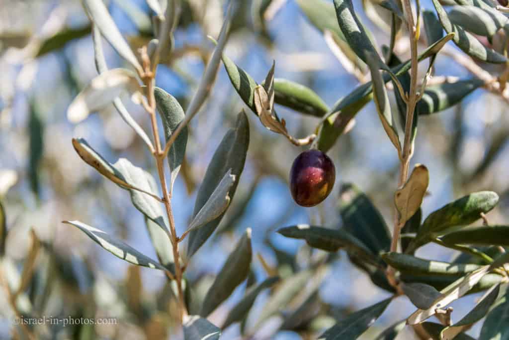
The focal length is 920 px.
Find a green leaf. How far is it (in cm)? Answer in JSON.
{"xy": [216, 173], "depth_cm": 32.6}
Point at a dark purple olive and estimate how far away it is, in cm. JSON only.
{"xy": [311, 177], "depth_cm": 30.5}
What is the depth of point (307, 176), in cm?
30.6
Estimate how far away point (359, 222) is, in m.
0.36
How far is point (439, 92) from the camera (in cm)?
34.6
